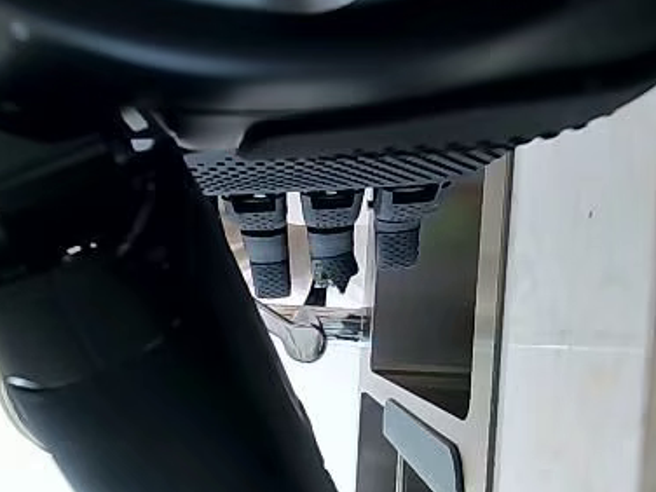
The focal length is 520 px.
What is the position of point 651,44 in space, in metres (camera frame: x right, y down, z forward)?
(0.032, -0.020, 0.061)

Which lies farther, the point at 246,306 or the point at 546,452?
the point at 546,452

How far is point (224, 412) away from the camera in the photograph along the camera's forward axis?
0.07m

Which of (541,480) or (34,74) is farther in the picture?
(541,480)

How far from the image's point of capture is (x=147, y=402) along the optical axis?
6.4 cm

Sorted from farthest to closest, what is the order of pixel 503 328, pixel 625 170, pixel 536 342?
pixel 503 328
pixel 536 342
pixel 625 170

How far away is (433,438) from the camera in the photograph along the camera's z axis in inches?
12.56

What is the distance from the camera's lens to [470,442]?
0.858 ft

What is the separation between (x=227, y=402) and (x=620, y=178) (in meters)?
0.16

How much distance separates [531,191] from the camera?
24.1 cm

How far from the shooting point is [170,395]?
64mm

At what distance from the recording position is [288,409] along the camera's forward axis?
7.8 centimetres

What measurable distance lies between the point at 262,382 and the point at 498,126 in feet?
0.14

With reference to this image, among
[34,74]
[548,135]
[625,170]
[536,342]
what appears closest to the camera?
[34,74]

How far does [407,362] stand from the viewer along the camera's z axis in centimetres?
54.5

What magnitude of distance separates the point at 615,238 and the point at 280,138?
0.491ft

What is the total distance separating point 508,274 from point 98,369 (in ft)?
0.73

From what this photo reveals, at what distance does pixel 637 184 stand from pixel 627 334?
46 mm

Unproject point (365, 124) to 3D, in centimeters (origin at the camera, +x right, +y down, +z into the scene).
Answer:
(0.4, -1.4, 6.5)

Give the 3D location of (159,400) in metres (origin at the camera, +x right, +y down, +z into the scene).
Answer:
(-0.022, 0.020, 0.064)

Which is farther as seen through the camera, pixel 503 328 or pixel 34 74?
pixel 503 328

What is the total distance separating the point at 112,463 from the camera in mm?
66

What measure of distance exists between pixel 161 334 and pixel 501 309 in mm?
216
